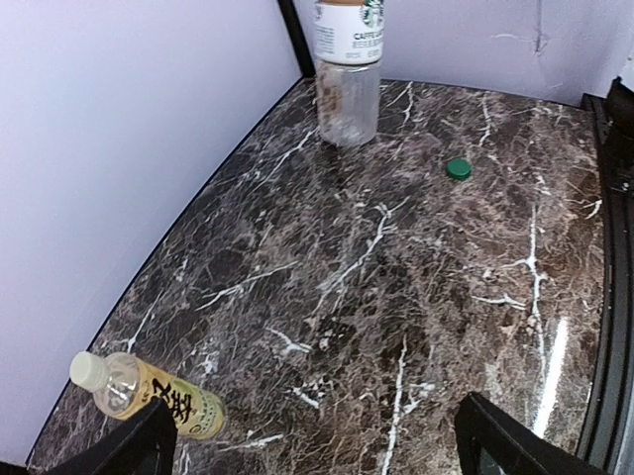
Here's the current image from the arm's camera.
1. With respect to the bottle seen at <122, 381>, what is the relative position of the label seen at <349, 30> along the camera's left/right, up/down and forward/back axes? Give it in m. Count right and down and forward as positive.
(+0.186, -0.267, -0.034)
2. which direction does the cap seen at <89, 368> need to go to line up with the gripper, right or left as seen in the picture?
right
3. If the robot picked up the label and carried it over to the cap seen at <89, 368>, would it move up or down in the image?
down
